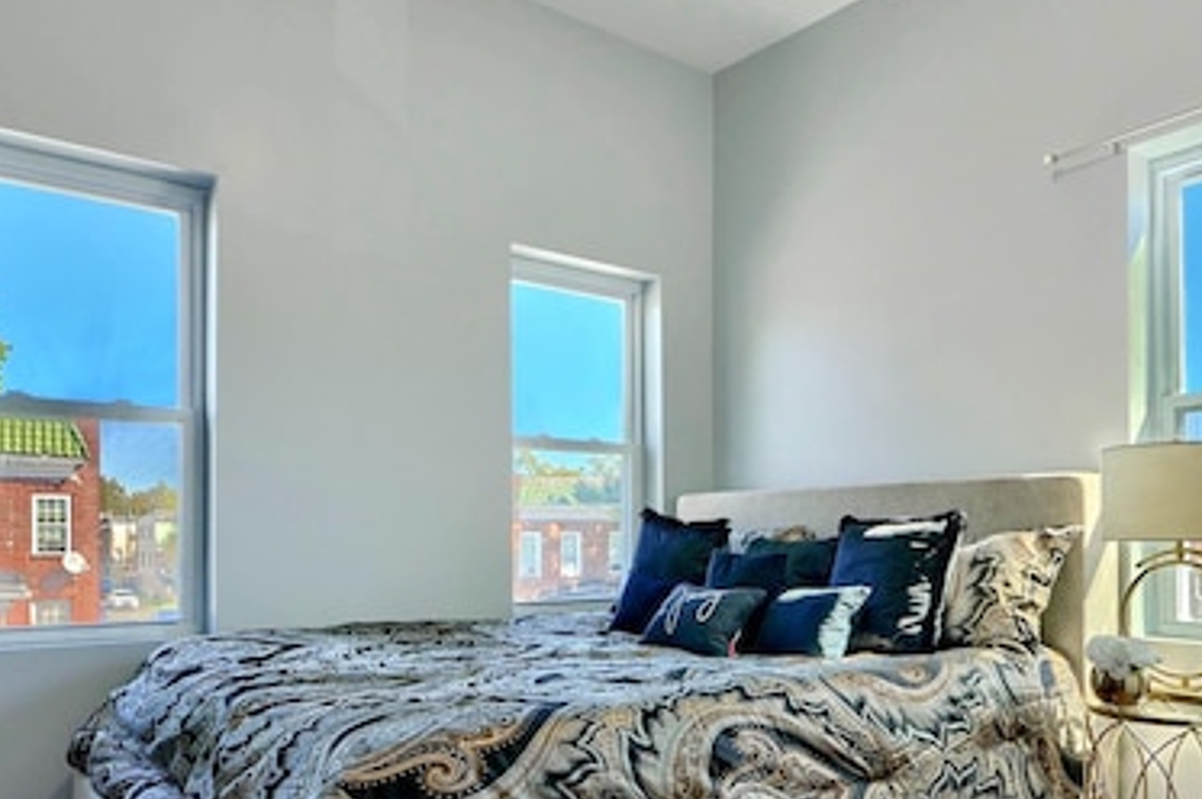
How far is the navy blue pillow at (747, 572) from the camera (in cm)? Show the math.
Edge pixels: (710, 565), (787, 572)
Actual size ≈ 24.4 cm
Size in the image = √((787 - 710)² + (572 - 565)²) = 77 px
Focal length ≈ 930 px
Distance from the camera = focal length · actual size / size in the image = 930 · 24.4 / 77 = 294.7 cm
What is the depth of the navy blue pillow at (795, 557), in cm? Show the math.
Edge pixels: (744, 555), (836, 549)
Actual size ≈ 29.2 cm
Size in the image = √((836 - 744)² + (555 - 549)²) = 92 px
Distance from the camera = focal length · actual size / size in the image = 930 · 29.2 / 92 = 295.2 cm
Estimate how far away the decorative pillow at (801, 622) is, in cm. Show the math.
Edge pixels: (747, 650), (870, 590)
Actual size ≈ 37.7 cm
Size in the image = √((870 - 747)² + (650 - 590)²) = 137 px
Distance from the camera = focal length · actual size / size in the image = 930 · 37.7 / 137 = 255.9 cm
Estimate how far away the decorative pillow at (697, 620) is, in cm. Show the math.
Edge pixels: (641, 638), (766, 593)
Actual size ≈ 38.2 cm
Size in the image = √((766 - 641)² + (638 - 593)²) = 133 px
Distance from the camera = focal length · actual size / size in the image = 930 · 38.2 / 133 = 267.1 cm
